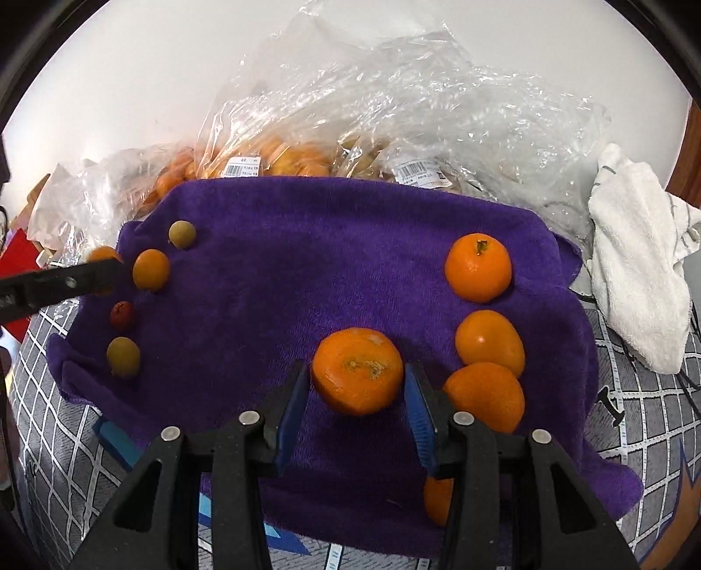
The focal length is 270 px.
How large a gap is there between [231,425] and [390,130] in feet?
0.845

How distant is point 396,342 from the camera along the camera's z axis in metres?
0.146

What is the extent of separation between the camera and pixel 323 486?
0.328 ft

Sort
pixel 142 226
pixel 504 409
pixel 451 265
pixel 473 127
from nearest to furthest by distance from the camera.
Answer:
1. pixel 504 409
2. pixel 451 265
3. pixel 142 226
4. pixel 473 127

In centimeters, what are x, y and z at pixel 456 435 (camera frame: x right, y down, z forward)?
(3.0, 4.2, 7.1)

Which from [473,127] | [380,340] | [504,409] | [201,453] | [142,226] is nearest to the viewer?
[201,453]

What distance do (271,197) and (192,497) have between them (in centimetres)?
20.8

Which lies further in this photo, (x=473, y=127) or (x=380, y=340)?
(x=473, y=127)

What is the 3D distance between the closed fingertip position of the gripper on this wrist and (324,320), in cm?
4.1

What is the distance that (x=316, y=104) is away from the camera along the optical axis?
0.751ft

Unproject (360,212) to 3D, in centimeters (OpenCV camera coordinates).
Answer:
(0.3, -6.4, 19.6)

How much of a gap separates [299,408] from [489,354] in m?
0.086

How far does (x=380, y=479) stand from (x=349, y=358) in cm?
6.0

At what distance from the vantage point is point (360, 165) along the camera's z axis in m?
0.209

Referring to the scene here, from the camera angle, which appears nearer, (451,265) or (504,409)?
(504,409)

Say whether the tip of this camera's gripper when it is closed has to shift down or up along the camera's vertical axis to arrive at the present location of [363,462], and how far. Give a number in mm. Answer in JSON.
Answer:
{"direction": "down", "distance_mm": 39}

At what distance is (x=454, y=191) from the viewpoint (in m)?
0.200

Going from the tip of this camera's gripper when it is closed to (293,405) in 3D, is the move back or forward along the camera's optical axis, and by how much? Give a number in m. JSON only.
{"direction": "back", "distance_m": 0.040}

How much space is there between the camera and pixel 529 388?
117 millimetres

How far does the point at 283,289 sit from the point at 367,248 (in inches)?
2.54

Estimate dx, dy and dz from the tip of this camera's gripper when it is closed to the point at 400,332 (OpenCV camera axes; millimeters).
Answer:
(24, -18, 20)

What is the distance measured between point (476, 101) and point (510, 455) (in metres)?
0.277

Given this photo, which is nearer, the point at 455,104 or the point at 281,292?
the point at 281,292

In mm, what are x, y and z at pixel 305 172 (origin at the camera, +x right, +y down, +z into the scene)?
(-47, -116, 229)

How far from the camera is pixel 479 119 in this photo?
0.200 m

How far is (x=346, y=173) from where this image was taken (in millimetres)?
214

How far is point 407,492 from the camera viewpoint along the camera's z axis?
9.7 cm
